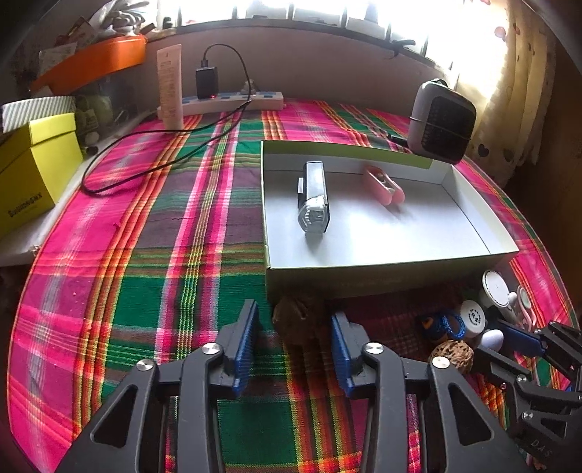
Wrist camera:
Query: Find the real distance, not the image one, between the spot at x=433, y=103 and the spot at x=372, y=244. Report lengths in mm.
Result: roughly 267 millimeters
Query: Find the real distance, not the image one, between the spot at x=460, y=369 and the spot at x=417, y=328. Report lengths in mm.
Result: roughly 46 millimeters
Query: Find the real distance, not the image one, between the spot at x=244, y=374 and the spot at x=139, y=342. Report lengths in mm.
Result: roughly 78 millimeters
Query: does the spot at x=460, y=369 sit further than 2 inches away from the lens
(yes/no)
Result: yes
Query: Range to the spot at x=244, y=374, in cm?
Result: roughly 7.4 centimeters
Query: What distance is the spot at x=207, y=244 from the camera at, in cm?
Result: roughly 15.7 centimeters
